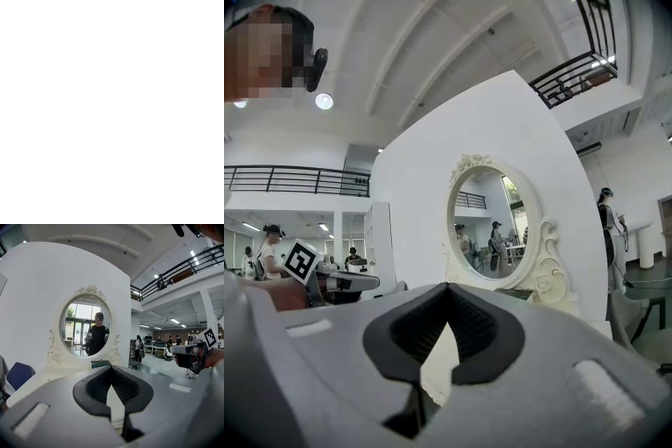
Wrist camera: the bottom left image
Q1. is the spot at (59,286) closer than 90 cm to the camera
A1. Yes.

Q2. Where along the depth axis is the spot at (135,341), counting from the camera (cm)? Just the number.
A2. 359.8

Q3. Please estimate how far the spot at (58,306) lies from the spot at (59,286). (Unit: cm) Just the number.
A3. 21.8

